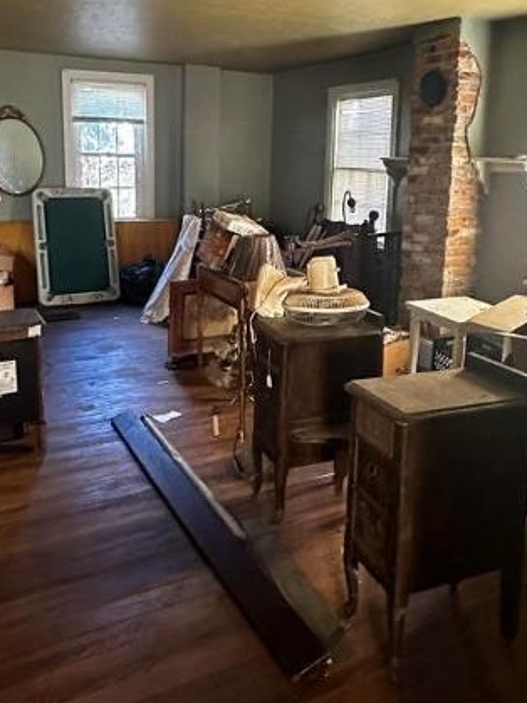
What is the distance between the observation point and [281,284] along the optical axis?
3.47 meters

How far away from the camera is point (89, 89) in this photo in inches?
234

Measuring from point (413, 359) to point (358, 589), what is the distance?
1.93m

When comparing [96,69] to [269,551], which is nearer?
[269,551]

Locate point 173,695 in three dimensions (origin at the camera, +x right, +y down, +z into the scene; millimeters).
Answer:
(-247, 923, 1857)

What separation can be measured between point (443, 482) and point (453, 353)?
1928 millimetres

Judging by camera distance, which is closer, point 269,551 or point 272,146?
point 269,551

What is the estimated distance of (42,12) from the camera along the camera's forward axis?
3.94 metres

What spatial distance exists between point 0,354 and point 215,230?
1.75 m

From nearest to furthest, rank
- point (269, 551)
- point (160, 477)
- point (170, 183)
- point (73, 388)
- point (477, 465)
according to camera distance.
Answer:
point (477, 465), point (269, 551), point (160, 477), point (73, 388), point (170, 183)

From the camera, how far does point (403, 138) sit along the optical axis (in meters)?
4.83

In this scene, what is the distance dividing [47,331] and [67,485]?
2.59 m

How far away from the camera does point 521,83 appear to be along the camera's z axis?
386 centimetres

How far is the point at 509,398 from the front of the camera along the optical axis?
1.84m

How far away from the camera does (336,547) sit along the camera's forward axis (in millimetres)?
2526

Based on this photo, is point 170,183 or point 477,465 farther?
point 170,183

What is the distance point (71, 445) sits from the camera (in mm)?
3268

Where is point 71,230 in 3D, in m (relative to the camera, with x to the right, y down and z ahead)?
(-1.91, -1.22, 6.00)

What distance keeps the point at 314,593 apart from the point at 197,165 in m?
5.12

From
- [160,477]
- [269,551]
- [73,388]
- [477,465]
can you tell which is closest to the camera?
[477,465]

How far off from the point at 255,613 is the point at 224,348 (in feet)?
8.06

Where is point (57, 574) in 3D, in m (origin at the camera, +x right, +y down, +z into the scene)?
(-0.73, 0.77, 2.33)

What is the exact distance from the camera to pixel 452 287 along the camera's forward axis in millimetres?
4358
